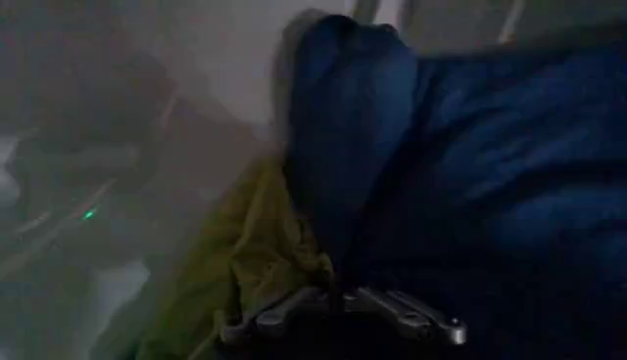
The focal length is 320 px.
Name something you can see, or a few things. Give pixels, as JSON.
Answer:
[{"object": "dark navy garment", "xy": [470, 177]}]

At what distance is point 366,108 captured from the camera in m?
0.14

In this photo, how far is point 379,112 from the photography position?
141 millimetres
